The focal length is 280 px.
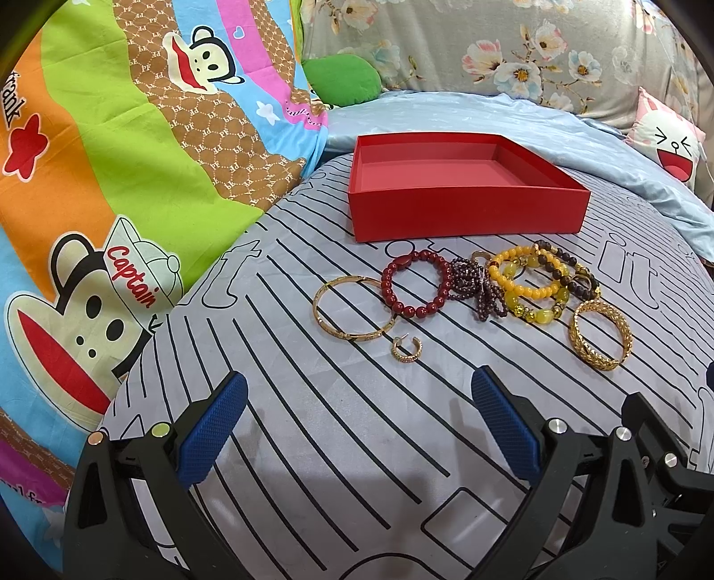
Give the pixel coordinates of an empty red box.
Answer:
(464,210)

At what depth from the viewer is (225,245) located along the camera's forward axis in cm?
29.1

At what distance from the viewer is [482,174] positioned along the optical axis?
34.1cm

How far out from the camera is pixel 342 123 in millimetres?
534

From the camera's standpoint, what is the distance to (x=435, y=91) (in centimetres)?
93.4

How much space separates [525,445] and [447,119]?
2.133 ft

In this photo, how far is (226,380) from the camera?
101mm

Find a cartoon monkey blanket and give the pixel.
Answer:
(112,179)

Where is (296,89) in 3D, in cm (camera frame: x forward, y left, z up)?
(61.3, 17.1, 56.8)

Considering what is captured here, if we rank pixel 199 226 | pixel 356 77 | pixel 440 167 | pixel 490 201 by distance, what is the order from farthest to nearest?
1. pixel 356 77
2. pixel 440 167
3. pixel 199 226
4. pixel 490 201

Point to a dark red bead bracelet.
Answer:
(416, 283)

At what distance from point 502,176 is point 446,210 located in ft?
0.67

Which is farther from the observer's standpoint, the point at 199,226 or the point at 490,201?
the point at 199,226

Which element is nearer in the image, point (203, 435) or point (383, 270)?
point (203, 435)

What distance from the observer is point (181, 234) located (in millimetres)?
265

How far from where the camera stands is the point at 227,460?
0.12 m

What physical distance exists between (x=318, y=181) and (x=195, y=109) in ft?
0.76

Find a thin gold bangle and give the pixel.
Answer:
[353, 336]

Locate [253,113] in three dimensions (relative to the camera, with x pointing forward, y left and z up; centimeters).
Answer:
(38.6, 18.3, 31.1)

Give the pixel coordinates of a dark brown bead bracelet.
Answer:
(563,268)

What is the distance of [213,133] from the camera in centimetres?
32.9

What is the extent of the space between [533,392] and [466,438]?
0.05m

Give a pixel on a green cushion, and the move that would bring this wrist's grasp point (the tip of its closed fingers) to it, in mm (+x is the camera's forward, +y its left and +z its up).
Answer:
[342,78], offset (694, 58, 845)
